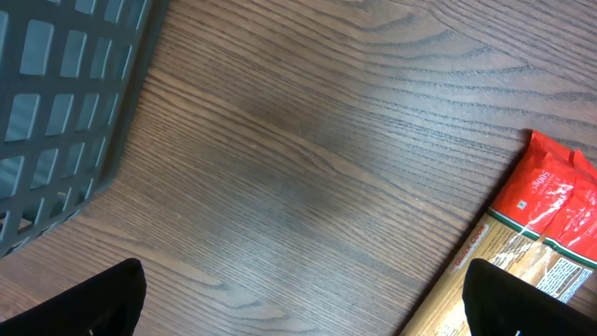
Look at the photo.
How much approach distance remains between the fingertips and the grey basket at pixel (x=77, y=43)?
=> about 0.107 metres
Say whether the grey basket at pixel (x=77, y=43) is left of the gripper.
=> yes
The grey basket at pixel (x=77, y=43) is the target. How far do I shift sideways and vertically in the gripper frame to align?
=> 0.121 metres to the left / 0.062 metres up
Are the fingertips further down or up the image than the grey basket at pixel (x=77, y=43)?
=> down
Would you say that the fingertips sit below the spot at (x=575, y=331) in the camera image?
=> no
